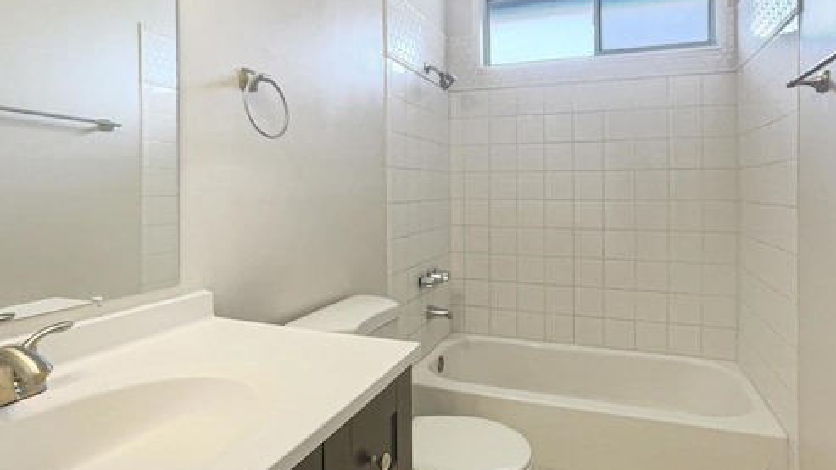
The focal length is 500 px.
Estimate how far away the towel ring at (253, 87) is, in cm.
129.1
